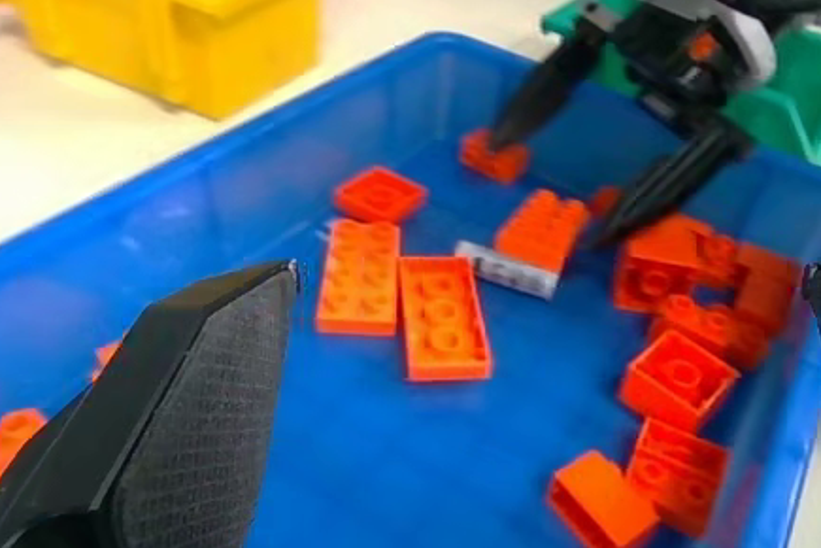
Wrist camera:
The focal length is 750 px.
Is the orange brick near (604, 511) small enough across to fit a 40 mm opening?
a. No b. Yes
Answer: b
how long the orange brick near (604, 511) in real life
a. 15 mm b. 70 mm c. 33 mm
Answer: c
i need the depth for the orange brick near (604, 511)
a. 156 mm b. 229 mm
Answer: b
